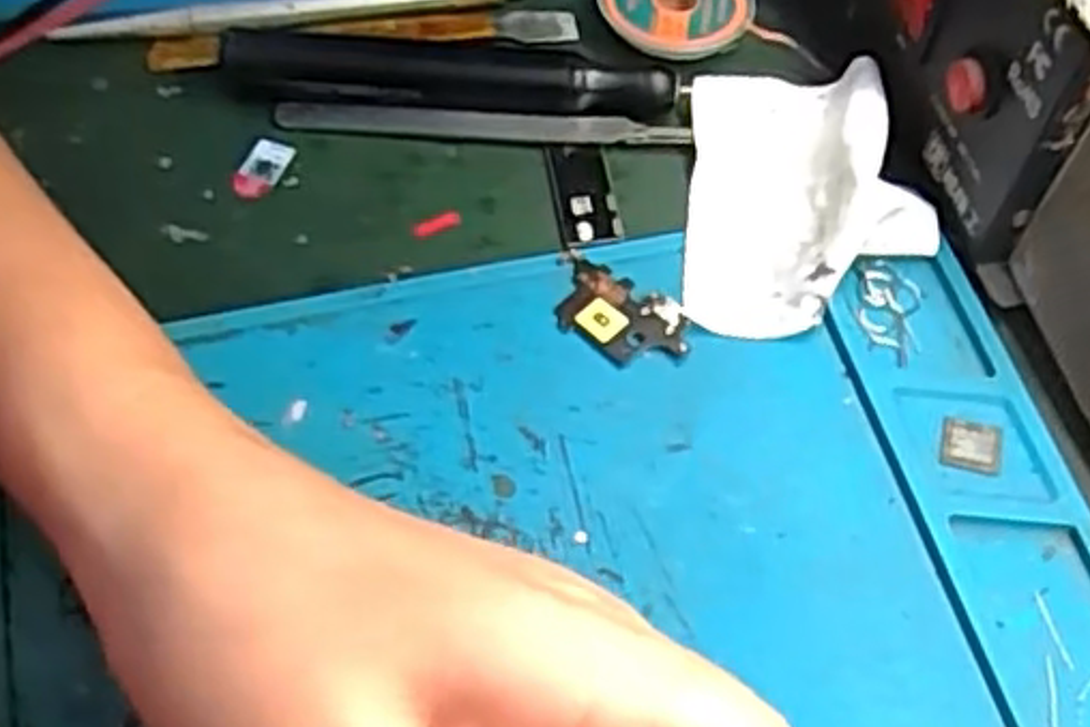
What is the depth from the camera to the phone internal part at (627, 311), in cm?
30.6
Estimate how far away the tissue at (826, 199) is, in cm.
32.1
